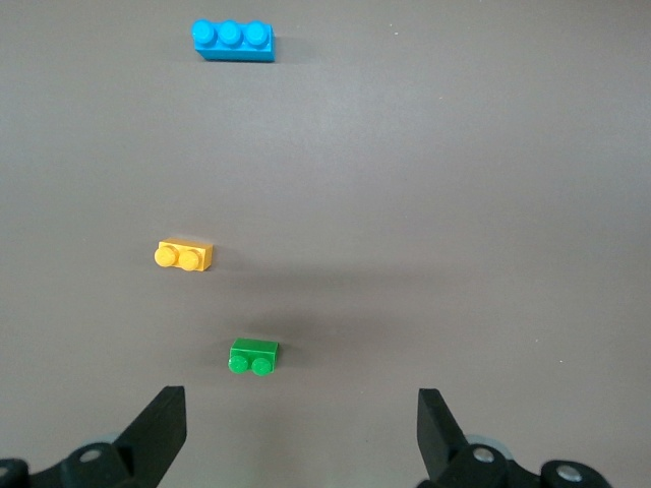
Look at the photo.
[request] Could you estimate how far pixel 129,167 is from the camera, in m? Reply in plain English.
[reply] Pixel 129,167 lies at roughly 0.54m from the camera.
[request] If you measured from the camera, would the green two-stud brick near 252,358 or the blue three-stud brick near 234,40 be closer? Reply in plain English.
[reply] Of the green two-stud brick near 252,358 and the blue three-stud brick near 234,40, the one in front from the camera's view is the blue three-stud brick.
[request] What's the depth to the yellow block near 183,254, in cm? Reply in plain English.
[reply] The distance between the lens and the yellow block near 183,254 is 51cm.
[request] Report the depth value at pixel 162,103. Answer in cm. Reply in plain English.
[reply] Seen from the camera, pixel 162,103 lies at a depth of 52cm.
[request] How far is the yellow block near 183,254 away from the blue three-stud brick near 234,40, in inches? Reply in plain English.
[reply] A straight line from the yellow block near 183,254 to the blue three-stud brick near 234,40 would be 11in long.
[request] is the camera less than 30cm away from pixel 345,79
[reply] no
